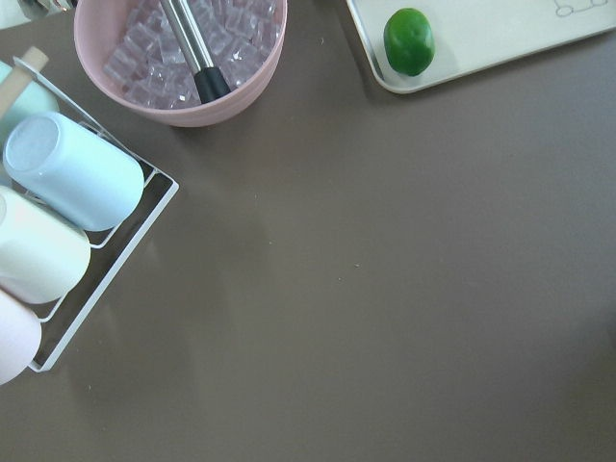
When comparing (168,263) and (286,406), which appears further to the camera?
(168,263)

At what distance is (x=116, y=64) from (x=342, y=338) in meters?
0.364

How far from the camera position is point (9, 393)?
439 millimetres

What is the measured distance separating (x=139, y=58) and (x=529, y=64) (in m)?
0.420

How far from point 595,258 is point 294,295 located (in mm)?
297

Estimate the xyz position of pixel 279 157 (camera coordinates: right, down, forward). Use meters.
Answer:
(-0.031, -0.081, 0.476)

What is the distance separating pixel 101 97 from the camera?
1.644 ft

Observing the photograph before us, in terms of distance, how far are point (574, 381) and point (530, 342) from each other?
0.166 ft

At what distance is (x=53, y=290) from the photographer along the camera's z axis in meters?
0.365

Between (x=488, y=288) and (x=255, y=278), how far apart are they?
0.229m

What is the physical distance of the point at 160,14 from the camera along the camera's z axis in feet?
1.574

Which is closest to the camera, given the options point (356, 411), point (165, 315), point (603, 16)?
point (356, 411)

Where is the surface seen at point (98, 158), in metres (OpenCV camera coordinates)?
(-0.166, -0.060, 0.354)

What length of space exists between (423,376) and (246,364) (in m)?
0.168

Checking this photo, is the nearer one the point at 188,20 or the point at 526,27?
the point at 188,20

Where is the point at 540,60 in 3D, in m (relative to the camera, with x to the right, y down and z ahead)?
(0.251, -0.188, 0.483)

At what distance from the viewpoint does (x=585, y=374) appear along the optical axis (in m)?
0.414

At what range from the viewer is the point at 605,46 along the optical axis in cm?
48.3

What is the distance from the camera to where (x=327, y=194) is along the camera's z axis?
1.524ft

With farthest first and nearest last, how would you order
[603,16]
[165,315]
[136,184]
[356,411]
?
[603,16]
[165,315]
[356,411]
[136,184]

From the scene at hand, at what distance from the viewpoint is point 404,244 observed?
17.66 inches

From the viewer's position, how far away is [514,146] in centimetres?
46.4
